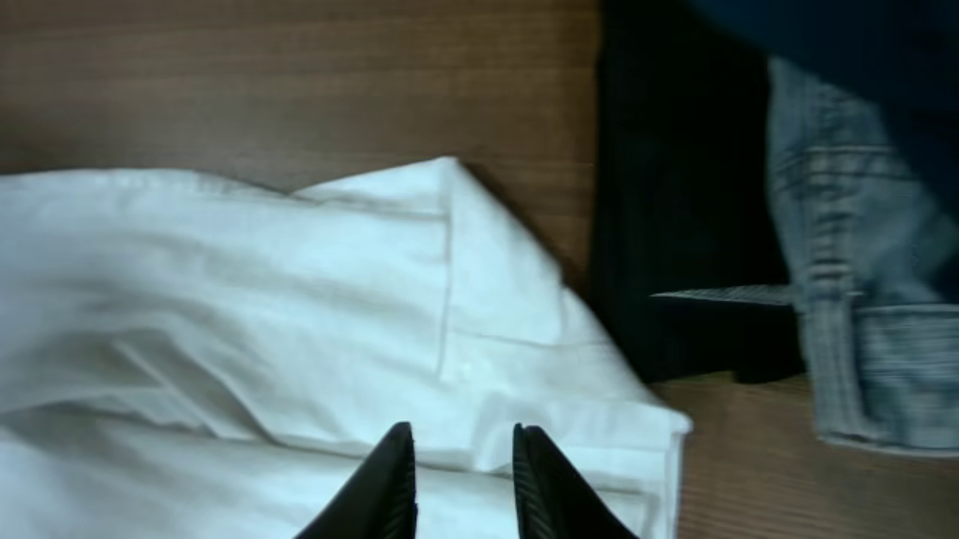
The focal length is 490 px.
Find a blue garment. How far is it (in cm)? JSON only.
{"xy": [877, 45], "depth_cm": 12.4}
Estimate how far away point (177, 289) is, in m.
0.27
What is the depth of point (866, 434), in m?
0.13
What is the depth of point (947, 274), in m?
0.13
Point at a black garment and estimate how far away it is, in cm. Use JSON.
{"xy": [684, 234], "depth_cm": 17.7}
